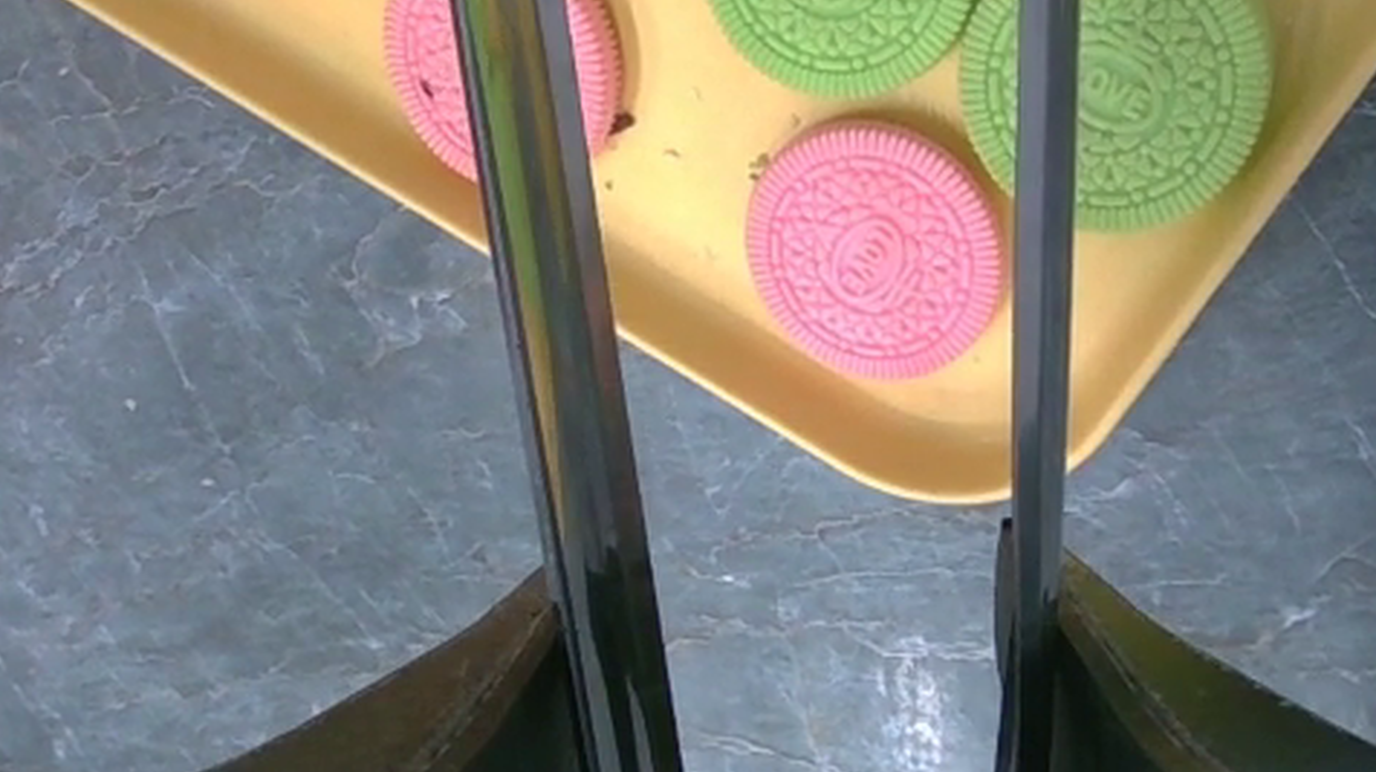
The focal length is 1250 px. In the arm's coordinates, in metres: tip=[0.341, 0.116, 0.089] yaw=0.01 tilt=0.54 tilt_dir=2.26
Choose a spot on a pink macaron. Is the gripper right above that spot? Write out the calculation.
Pink macaron: pixel (874, 221)
Going straight down, the gripper lands at: (958, 339)
Offset right in the picture ≈ -0.015 m
Offset up in the picture ≈ 0.018 m
Picture right, in the arm's axes = (cos(yaw), sin(yaw)) = (cos(0.01), sin(0.01)) = (1.000, 0.010)
Picture up, in the arm's axes = (-sin(yaw), cos(yaw)) = (-0.010, 1.000)
Move = offset right × picture right + offset up × picture up = -0.015 × (1.000, 0.010) + 0.018 × (-0.010, 1.000) = (-0.015, 0.018) m
Target = tip + move = (0.341, 0.116) + (-0.015, 0.018) = (0.326, 0.134) m
Length of the move = √((-0.015)² + 0.018²) = 0.023 m
Lined up (within 0.02 m)? 0.023 ≥ 0.02, so no
